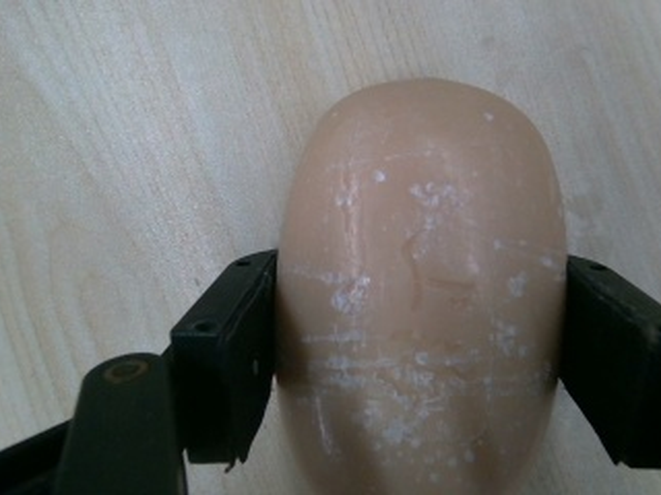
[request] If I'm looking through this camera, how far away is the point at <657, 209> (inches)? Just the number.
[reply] 4.0
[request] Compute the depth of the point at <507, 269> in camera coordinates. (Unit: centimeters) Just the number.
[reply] 6.8
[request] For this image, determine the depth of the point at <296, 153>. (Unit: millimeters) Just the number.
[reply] 108
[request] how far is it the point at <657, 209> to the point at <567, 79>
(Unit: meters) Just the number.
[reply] 0.039
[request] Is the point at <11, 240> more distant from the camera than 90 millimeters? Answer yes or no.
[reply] Yes
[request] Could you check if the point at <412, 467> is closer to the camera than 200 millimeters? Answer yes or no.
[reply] Yes
